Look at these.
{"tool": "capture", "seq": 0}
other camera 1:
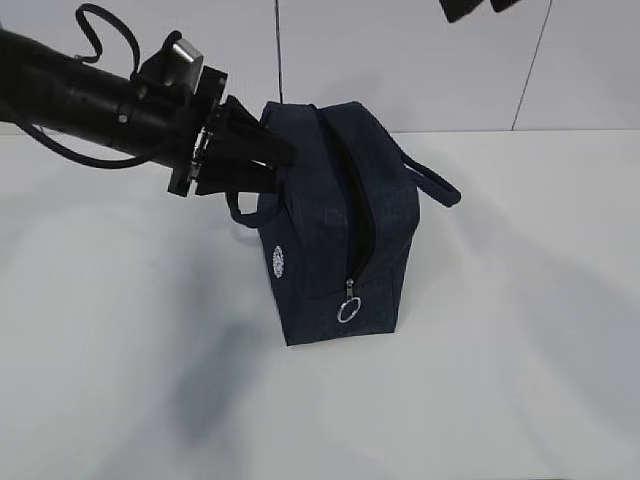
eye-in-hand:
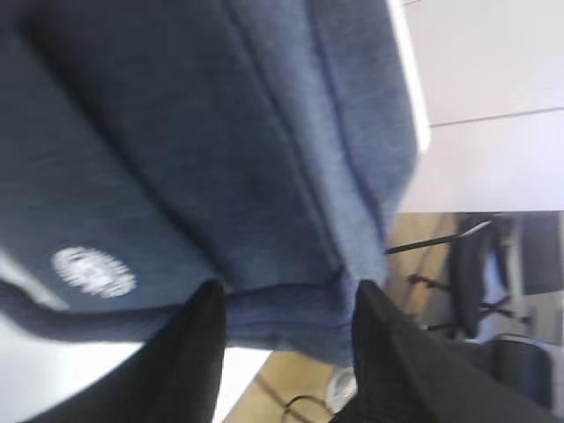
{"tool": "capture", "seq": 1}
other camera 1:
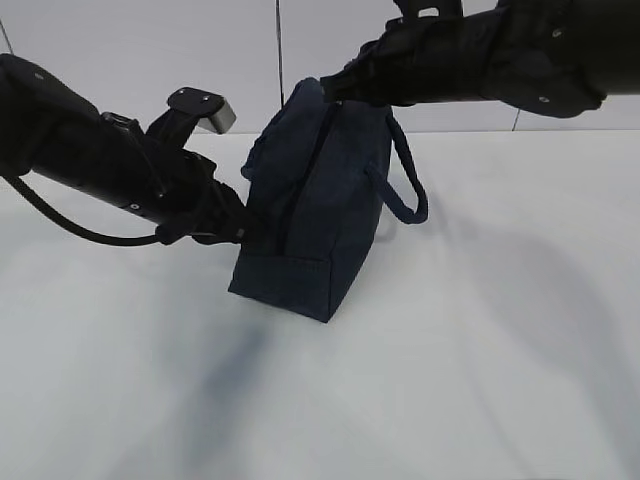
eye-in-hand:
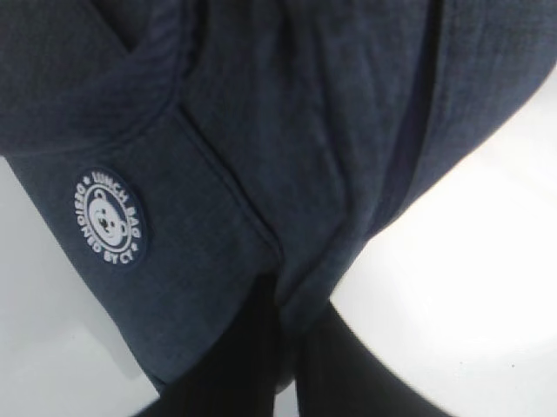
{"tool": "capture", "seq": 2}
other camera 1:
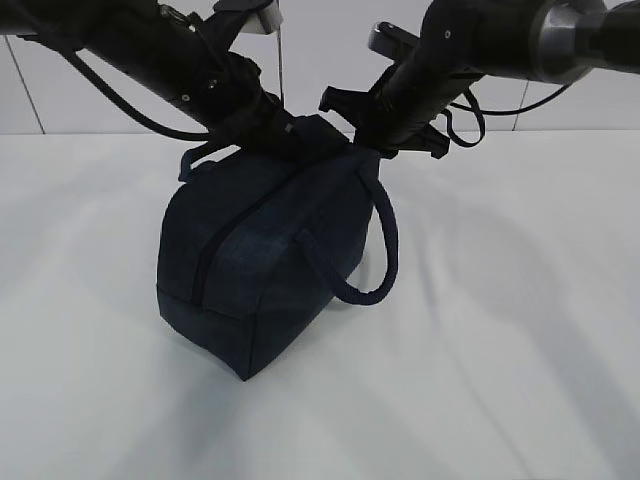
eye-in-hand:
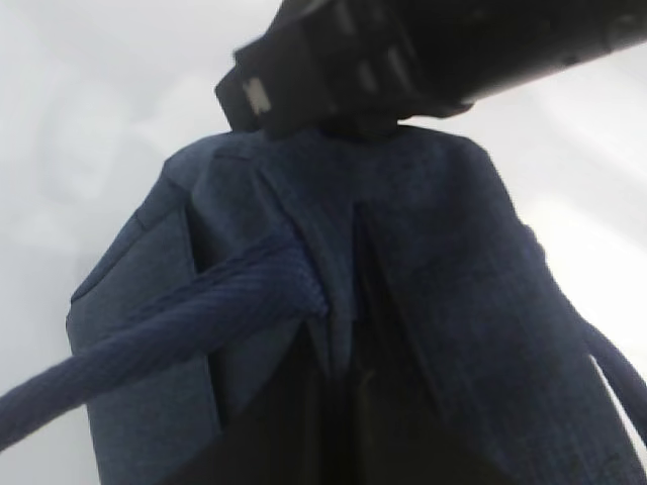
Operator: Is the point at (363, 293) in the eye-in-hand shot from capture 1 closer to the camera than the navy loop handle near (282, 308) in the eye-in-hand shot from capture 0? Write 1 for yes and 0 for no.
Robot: 0
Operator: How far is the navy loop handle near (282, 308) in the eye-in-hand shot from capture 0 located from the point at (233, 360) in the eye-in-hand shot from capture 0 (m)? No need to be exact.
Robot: 0.29
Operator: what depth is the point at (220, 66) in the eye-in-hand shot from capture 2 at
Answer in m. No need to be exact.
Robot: 0.34
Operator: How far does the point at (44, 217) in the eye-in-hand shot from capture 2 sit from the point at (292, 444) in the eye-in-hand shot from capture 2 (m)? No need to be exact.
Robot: 0.26
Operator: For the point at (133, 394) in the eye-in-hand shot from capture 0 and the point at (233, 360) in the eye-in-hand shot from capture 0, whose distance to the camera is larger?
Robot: point at (233, 360) in the eye-in-hand shot from capture 0
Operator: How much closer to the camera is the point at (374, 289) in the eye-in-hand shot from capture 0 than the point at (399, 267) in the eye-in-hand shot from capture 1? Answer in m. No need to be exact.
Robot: 0.15
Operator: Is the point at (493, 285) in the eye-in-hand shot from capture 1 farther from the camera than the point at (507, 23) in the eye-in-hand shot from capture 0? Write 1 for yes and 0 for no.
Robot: 0
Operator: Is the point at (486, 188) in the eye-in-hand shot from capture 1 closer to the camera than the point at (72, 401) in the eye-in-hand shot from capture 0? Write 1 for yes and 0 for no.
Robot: 0
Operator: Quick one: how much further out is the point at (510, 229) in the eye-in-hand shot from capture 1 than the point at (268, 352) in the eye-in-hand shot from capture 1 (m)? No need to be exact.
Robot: 0.20
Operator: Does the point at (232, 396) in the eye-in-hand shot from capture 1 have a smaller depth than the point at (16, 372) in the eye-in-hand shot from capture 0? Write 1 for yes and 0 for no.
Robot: 1
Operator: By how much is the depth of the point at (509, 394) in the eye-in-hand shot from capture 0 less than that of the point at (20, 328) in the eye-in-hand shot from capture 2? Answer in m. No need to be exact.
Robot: 0.19
